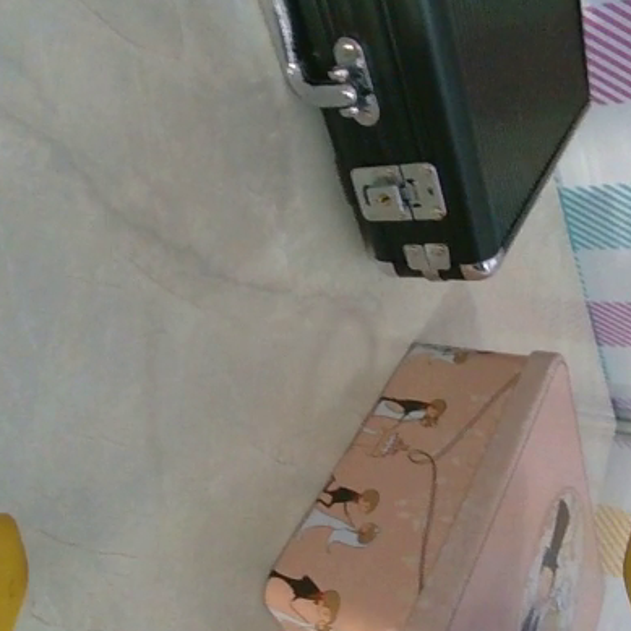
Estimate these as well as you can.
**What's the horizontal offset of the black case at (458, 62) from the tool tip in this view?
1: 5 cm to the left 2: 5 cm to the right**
2: 5 cm to the right

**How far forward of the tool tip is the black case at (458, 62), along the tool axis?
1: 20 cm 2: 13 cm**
1: 20 cm

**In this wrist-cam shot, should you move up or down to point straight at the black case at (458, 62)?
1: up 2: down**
1: up

